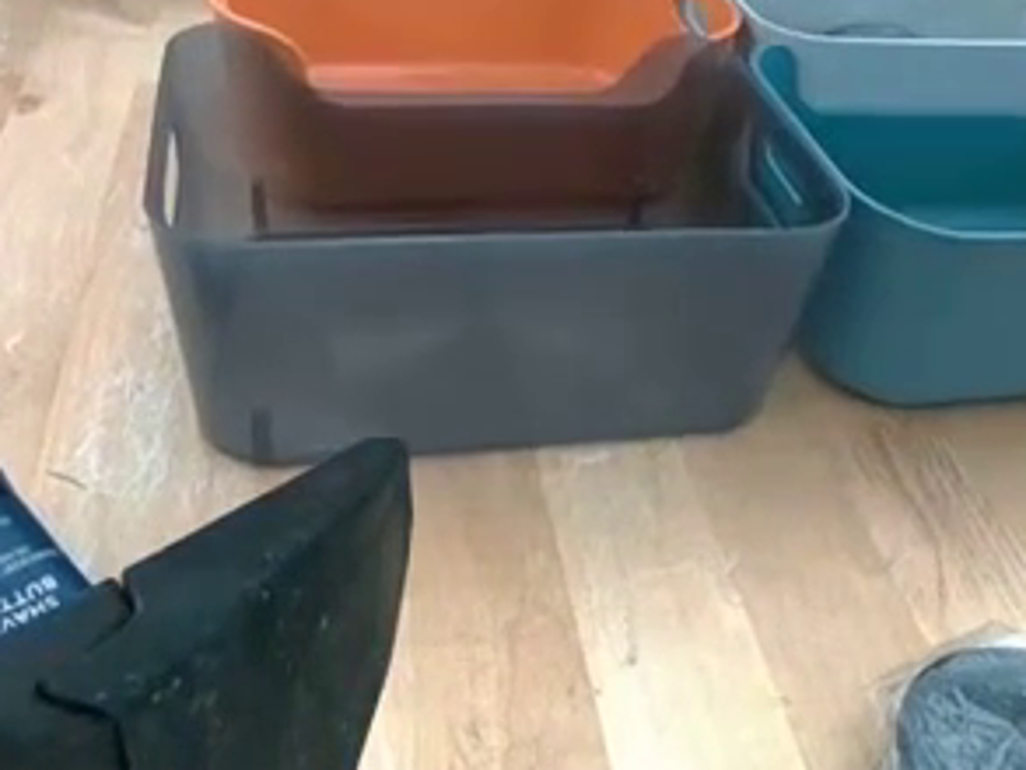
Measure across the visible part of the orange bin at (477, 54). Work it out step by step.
Physical size ≈ 18.0 cm
Edge pixels: (225, 56), (737, 56)
Size in the image = 737 − 225 = 512 px
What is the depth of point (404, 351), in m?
0.31
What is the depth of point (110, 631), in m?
0.07
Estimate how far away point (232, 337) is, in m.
0.29
